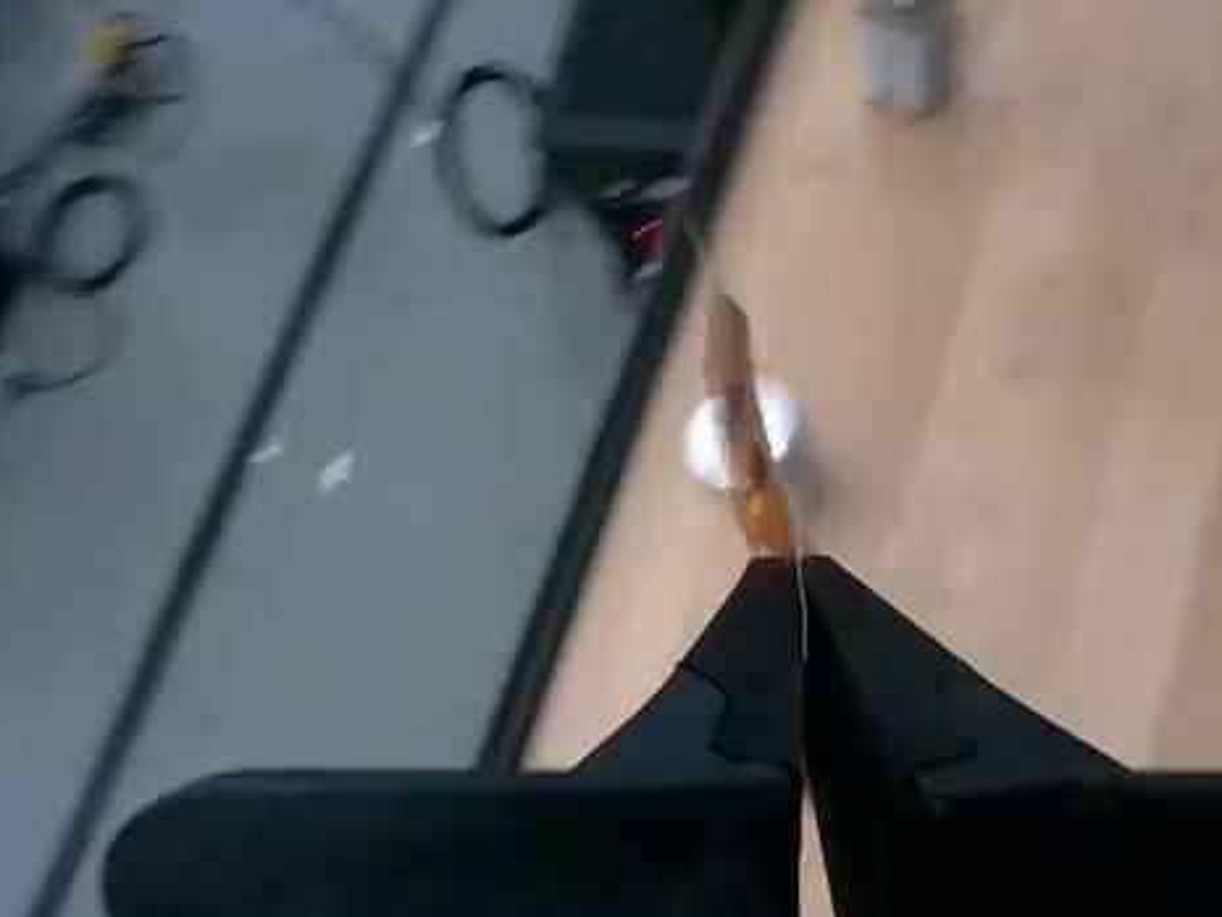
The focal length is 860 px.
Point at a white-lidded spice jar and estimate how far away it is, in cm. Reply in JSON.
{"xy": [923, 72], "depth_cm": 46.7}
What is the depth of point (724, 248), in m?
0.525
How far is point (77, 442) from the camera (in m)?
1.768
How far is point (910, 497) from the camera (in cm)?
45.5
